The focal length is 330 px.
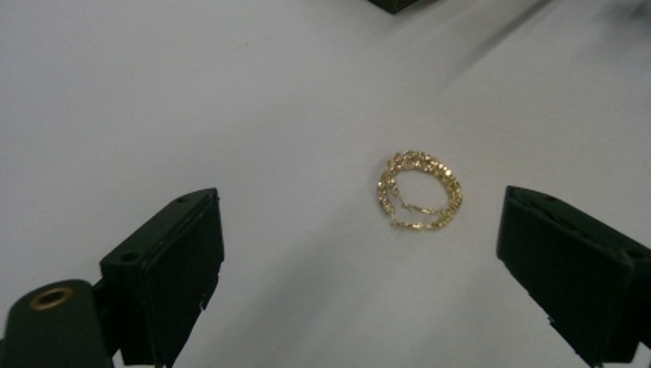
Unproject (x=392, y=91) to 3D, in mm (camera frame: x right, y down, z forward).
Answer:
(46, -64, 228)

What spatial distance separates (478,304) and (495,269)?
2.1 cm

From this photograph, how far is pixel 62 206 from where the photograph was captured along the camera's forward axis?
165mm

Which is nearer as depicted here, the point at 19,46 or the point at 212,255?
the point at 212,255

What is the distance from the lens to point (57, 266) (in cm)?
15.0

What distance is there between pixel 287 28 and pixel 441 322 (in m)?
0.230

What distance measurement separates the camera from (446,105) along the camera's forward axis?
22.5 centimetres

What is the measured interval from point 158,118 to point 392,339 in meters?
0.177

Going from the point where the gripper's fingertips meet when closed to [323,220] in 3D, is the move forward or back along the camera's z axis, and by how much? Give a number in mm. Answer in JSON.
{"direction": "forward", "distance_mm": 58}

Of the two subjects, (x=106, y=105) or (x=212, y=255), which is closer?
(x=212, y=255)

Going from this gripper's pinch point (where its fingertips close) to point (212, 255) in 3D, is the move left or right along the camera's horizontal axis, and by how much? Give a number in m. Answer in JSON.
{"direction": "left", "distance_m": 0.039}

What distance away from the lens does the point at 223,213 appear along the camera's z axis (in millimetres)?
169

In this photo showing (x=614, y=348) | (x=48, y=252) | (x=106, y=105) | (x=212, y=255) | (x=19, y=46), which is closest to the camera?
(x=614, y=348)

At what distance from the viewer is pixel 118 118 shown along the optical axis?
197mm

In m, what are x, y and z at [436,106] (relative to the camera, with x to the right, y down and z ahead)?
(0.075, -0.052, 0.224)

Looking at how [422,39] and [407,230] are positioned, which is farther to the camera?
[422,39]

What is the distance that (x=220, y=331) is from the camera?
0.140 meters

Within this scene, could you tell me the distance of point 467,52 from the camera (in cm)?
26.0

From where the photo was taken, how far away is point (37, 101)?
200 millimetres

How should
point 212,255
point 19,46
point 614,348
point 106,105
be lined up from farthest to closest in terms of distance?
point 19,46 > point 106,105 > point 212,255 > point 614,348

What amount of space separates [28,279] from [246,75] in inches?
6.33

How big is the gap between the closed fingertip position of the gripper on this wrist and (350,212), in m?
0.062

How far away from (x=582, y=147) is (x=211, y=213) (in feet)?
0.772

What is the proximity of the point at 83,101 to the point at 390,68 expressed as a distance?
0.202 metres

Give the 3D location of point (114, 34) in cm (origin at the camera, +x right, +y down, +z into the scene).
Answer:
(-15.3, -10.9, 23.9)

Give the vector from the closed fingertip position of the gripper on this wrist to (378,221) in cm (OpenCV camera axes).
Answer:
(1.8, 1.2, 6.0)

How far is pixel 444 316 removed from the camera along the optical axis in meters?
0.150
